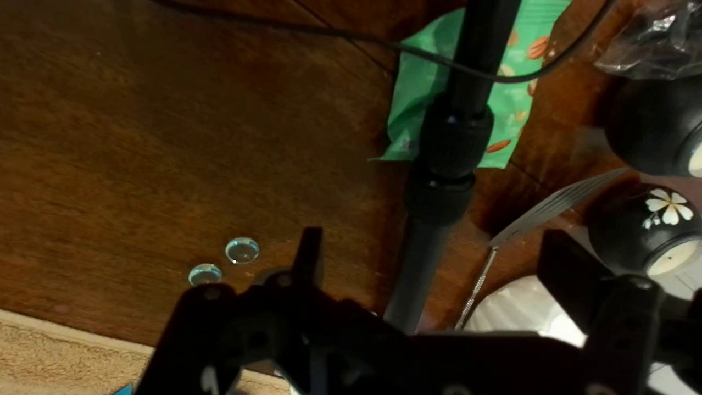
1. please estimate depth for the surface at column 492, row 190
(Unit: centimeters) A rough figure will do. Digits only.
27
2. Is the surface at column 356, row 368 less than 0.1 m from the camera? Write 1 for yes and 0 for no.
1
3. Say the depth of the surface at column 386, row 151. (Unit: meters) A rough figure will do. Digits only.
0.21
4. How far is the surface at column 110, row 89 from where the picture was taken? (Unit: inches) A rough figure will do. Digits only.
7
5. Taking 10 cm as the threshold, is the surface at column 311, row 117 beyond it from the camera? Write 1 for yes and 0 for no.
1
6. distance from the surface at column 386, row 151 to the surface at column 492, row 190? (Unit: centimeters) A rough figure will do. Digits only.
10
